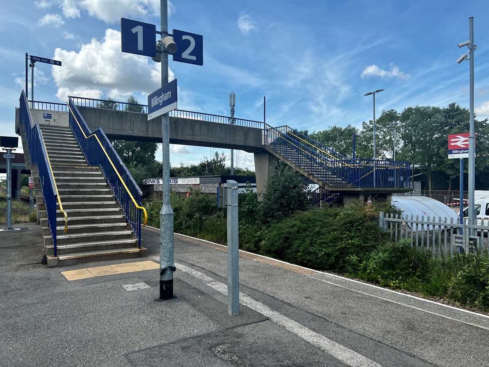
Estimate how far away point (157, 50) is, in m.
5.820
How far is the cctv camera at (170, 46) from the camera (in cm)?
548.4
